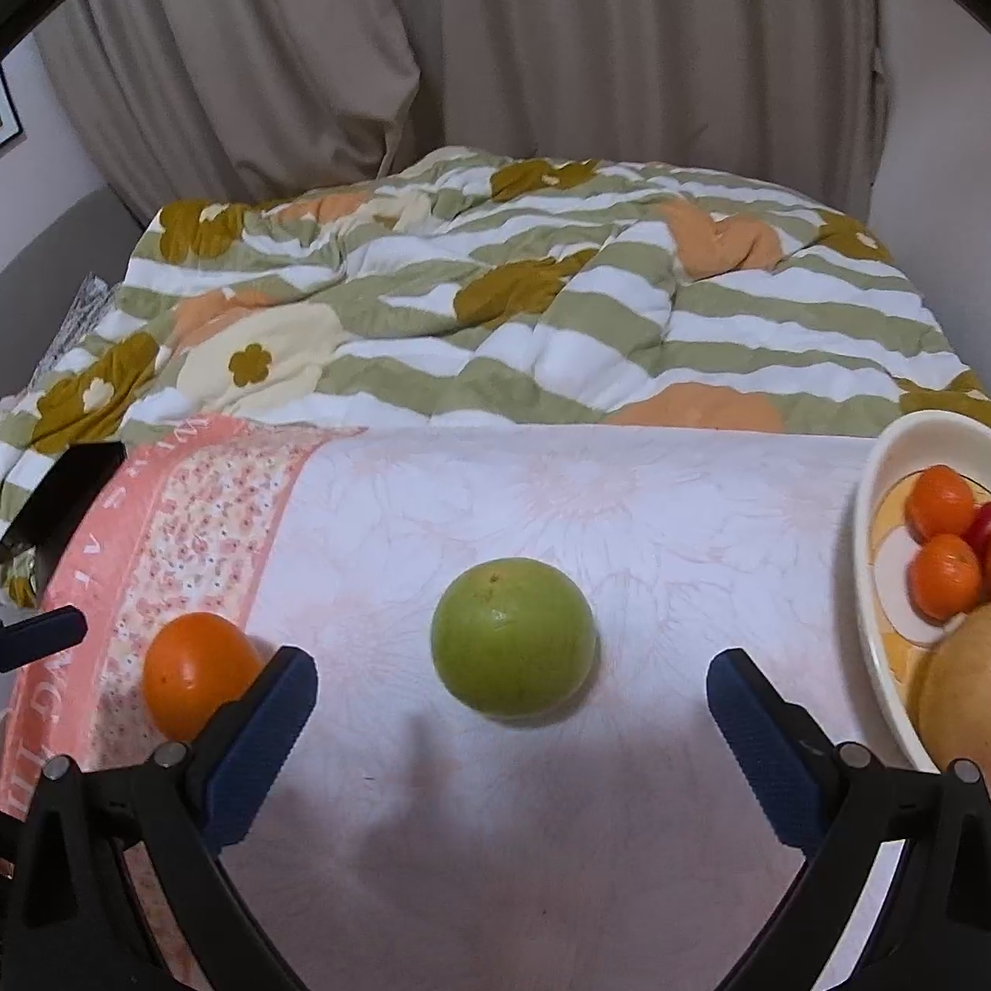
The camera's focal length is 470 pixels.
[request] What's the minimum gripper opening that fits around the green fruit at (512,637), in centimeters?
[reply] Roughly 5.2 centimeters.
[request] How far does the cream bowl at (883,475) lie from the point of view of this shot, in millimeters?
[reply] 162 millimeters, roughly.
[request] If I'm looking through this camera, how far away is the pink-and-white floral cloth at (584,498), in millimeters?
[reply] It's about 202 millimeters away.
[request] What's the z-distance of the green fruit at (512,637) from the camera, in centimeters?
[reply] Its depth is about 13.0 centimeters.
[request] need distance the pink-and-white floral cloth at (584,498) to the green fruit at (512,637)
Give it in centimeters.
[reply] roughly 9.0 centimeters
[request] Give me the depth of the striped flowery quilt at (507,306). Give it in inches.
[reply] Roughly 21.7 inches.
